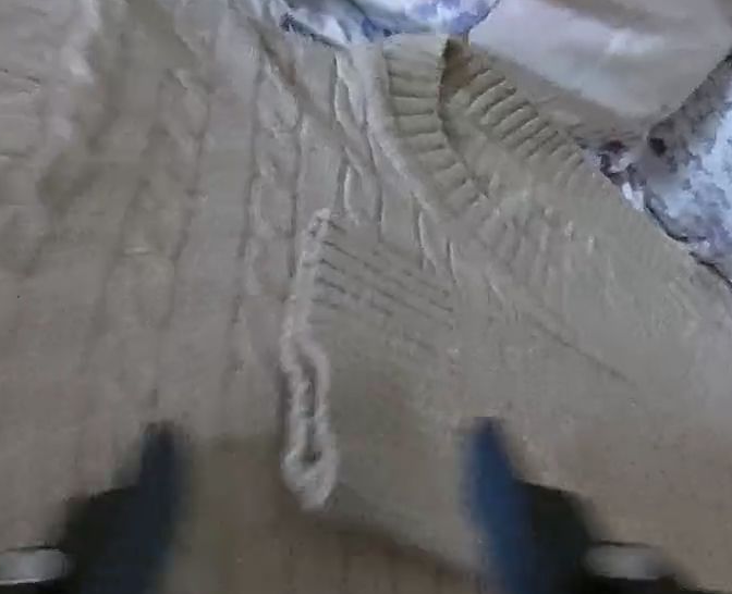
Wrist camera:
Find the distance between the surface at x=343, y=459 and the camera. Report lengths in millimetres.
150
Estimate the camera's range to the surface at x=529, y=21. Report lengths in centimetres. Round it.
22
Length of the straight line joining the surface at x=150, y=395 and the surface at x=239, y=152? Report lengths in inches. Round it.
3
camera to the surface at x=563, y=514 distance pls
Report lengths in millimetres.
96
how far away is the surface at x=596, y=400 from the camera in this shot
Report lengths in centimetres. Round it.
23
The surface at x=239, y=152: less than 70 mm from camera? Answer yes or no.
no
